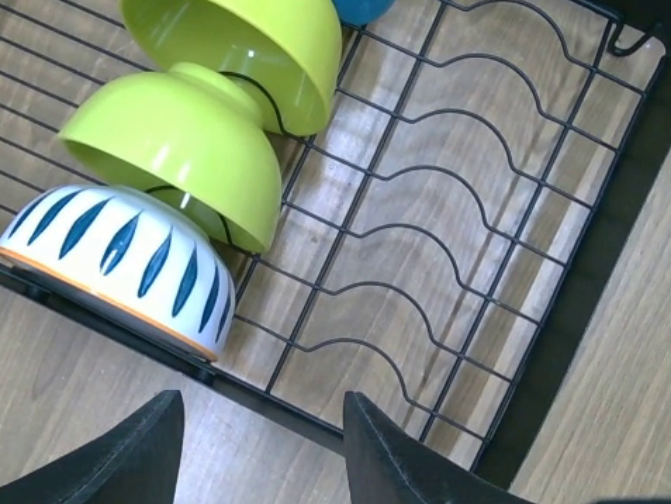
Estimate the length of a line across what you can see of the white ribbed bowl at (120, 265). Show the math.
Real span ≈ 9.7 cm
Edges: (29, 204), (234, 311)
Span in pixels = √((234 - 29)² + (311 - 204)²) = 231 px
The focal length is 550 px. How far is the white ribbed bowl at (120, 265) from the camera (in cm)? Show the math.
Distance from the camera = focal length × real span / span in pixels = 550 × 9.7 / 231 = 23.1 cm
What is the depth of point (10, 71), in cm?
33.7
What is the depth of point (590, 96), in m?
0.322
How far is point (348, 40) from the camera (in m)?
0.328
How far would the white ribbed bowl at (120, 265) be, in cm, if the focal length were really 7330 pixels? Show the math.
Distance from the camera = focal length × real span / span in pixels = 7330 × 9.7 / 231 = 307.8 cm
